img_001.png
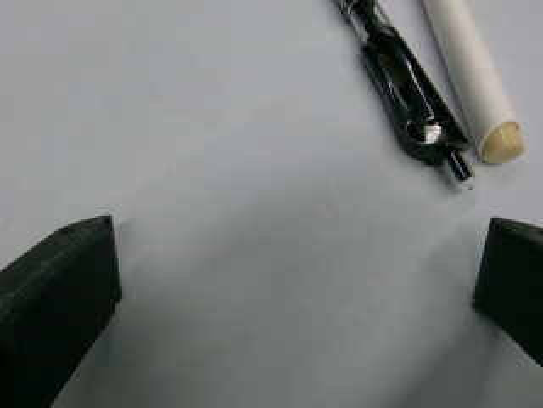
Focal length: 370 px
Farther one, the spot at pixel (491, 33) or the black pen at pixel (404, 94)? The spot at pixel (491, 33)
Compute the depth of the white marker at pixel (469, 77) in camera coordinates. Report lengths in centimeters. Approx. 11.9 cm
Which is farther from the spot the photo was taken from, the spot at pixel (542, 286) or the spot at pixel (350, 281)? The spot at pixel (350, 281)
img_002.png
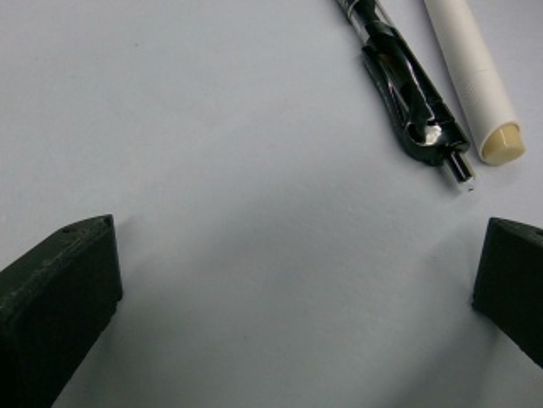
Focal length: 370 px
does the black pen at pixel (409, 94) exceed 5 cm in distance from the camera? Yes
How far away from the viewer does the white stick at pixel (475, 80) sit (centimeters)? Approx. 11.7 cm
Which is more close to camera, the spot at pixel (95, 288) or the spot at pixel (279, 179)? The spot at pixel (95, 288)
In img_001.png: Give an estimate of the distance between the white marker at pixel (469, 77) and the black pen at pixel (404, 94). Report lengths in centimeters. Approx. 2.1 cm
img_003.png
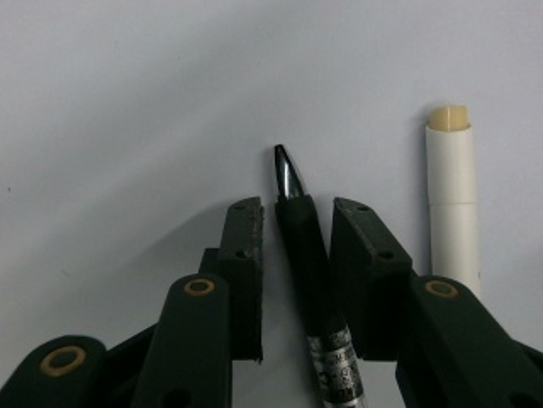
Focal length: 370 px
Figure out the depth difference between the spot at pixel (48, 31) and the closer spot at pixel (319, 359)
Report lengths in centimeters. Approx. 2.2 cm
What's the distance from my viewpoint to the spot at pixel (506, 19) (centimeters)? Approx. 11.9 cm
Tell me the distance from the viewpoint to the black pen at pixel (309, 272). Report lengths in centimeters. Approx. 9.1 cm
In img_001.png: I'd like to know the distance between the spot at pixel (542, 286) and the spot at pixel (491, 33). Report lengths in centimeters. Approx. 11.6 cm
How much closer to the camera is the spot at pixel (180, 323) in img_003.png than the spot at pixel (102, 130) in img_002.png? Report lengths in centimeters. 6.6 cm
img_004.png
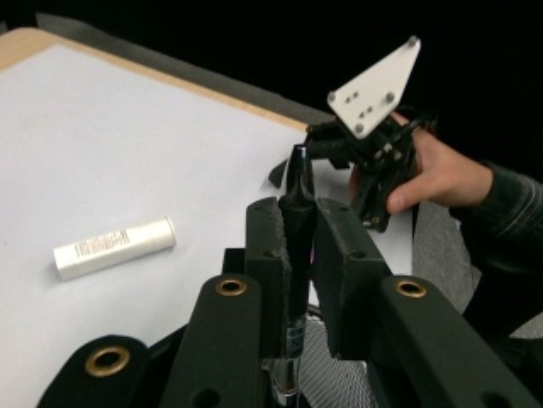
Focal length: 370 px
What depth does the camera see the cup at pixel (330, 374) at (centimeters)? Approx. 26.4 cm
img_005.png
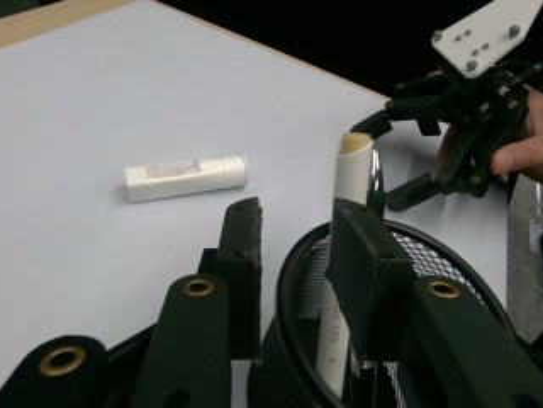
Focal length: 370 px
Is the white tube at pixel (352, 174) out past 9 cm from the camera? Yes
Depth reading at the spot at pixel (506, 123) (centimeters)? Approx. 27.5 cm
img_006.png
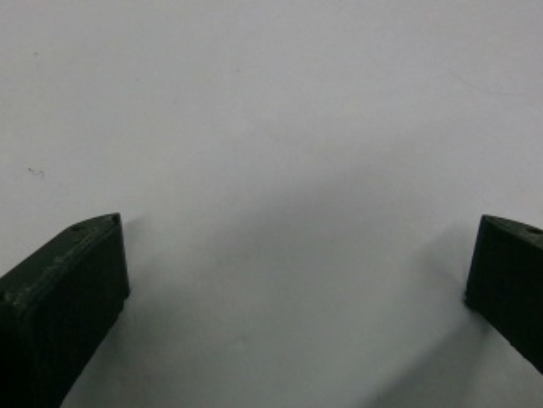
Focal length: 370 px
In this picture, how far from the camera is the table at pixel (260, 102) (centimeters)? Approx. 13.0 cm
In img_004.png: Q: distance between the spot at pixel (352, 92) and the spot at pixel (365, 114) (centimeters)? Approx. 2.5 cm
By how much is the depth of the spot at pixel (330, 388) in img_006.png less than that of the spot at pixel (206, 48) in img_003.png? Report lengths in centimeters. 2.3 cm
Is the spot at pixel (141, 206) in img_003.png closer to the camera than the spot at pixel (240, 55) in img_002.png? Yes
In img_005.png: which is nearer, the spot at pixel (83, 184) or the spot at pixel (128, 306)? The spot at pixel (128, 306)
